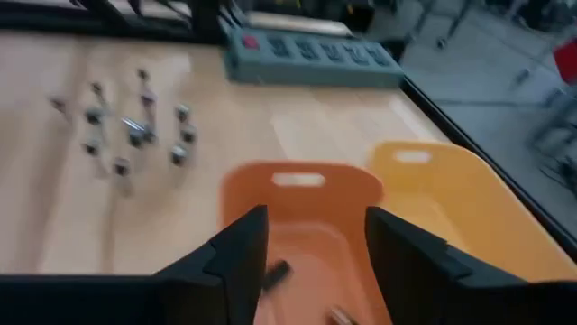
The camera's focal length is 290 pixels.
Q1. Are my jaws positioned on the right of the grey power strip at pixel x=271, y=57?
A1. yes

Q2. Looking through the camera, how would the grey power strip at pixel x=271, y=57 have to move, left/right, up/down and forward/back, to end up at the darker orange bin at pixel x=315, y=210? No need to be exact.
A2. right by 54 mm, down by 213 mm and back by 173 mm

